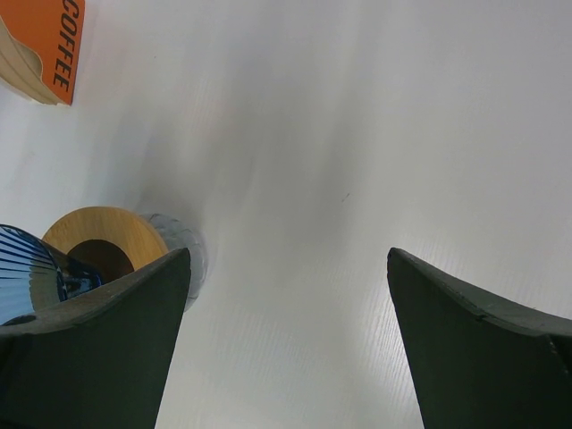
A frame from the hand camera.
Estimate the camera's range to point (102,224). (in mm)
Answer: Approximately 279 millimeters
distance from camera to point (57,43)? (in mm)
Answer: Approximately 372 millimeters
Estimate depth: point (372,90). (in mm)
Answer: Approximately 341 millimeters
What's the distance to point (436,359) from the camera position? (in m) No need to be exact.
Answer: Approximately 0.10 meters
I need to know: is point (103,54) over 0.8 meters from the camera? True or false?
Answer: False
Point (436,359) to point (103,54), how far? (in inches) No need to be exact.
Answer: Approximately 18 inches
